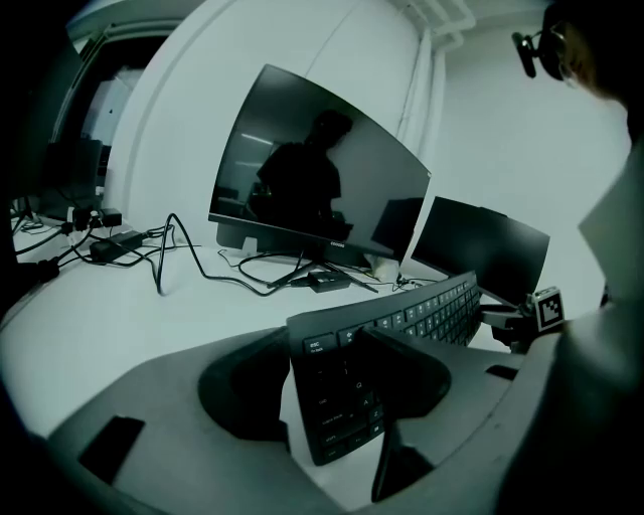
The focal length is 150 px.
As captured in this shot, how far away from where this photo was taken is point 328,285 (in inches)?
14.17

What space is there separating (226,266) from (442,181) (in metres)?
1.191

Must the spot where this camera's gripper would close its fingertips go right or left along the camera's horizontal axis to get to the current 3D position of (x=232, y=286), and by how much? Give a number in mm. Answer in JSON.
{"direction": "left", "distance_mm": 182}

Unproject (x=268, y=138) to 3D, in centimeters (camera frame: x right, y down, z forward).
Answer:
(-11.1, -23.4, 24.5)

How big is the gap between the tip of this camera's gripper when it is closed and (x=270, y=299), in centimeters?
19.4

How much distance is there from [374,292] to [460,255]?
1.344 feet

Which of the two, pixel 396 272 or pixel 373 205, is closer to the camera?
pixel 373 205

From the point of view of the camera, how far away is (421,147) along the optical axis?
0.676 m

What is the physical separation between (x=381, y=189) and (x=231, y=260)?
1.468 ft

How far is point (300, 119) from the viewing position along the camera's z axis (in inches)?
9.87

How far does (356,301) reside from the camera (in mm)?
365

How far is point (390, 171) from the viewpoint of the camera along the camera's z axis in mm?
386

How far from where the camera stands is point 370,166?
35.6cm

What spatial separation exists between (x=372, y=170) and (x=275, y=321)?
415mm

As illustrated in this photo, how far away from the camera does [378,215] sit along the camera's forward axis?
425mm

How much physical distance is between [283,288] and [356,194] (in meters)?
0.291

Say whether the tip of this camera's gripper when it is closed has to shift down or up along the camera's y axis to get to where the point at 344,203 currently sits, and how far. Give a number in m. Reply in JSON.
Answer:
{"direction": "up", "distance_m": 0.186}

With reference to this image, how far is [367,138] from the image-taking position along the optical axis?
0.323 metres

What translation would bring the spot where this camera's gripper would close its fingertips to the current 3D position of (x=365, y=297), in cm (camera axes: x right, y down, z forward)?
(10.5, 5.9, 29.0)

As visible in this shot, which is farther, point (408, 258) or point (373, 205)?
point (408, 258)

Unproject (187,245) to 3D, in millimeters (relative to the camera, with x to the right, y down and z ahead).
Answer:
(-368, -29, 327)

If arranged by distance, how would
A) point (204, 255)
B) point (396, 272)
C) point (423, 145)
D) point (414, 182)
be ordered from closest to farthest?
point (204, 255)
point (414, 182)
point (396, 272)
point (423, 145)

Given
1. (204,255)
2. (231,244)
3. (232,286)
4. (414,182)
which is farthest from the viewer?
(414,182)

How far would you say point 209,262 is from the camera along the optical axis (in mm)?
304

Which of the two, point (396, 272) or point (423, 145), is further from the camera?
point (423, 145)

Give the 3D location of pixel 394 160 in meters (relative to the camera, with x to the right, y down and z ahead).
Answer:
(0.207, -0.283, 0.378)

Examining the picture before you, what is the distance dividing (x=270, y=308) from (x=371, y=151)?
1.427 feet
